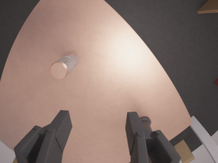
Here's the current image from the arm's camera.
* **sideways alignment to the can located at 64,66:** 10 cm to the left
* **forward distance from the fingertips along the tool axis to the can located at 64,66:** 17 cm
